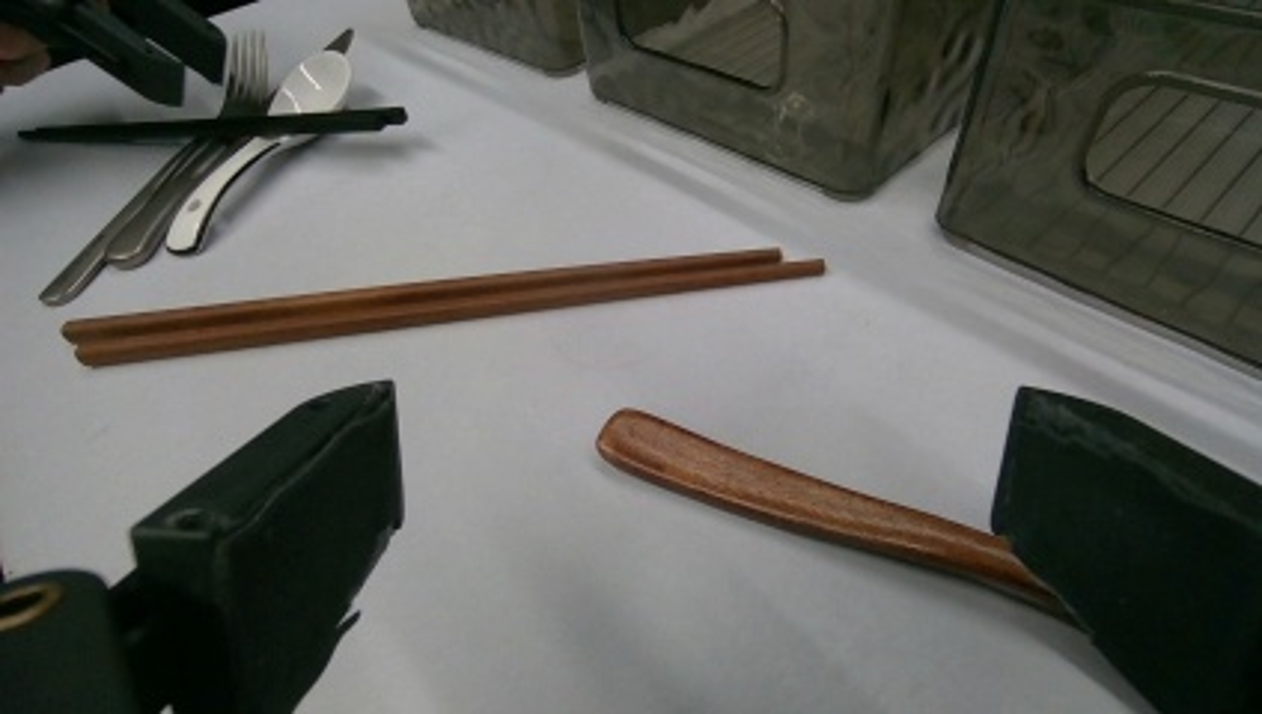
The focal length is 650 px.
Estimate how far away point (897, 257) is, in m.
0.205
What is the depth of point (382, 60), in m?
0.372
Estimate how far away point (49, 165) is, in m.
0.335
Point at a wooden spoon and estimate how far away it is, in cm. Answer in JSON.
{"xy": [802, 498], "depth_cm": 14.9}
